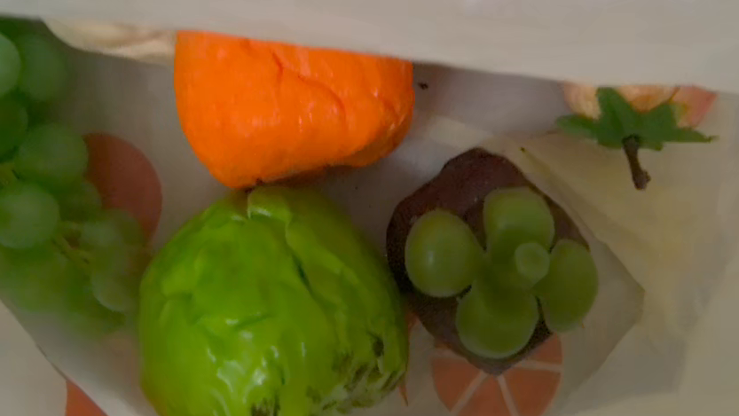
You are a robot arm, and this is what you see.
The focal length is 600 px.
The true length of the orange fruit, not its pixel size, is 0.06 metres.
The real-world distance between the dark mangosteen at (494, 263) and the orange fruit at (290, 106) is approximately 0.06 metres.
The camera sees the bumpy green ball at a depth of 0.14 metres.
